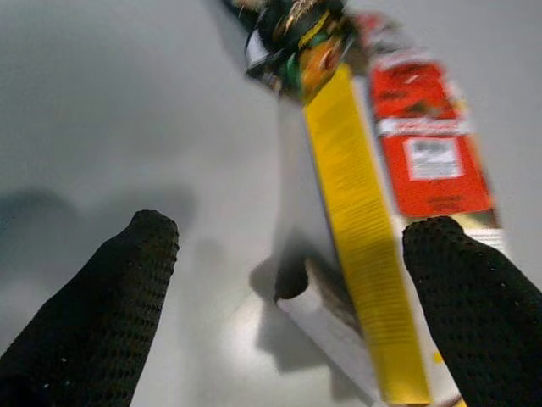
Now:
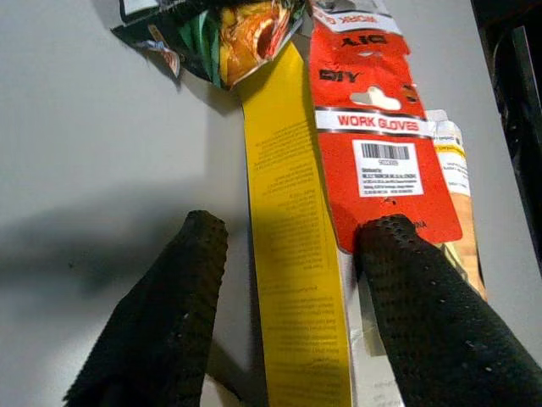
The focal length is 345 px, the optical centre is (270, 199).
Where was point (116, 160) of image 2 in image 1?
[257, 146]
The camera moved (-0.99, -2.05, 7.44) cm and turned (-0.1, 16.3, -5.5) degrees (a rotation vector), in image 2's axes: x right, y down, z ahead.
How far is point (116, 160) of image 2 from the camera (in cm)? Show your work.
Same point in image 1: (257, 146)
Lens distortion: small
Without the rotation = (257, 146) rotated by (0.1, -16.3, 5.5) degrees = (161, 137)
Shift in x = 161 - 116 = 45 px
Pixels from centre = 161 - 270 = -109 px
Depth = (focal length * move right - pixels from centre * move ahead) / shift = (345 * (-0.99) - (-109) * 7.44) / 45 = (-341.55 - (-810.96)) / 45 = 469.41 / 45 = 10.4 cm
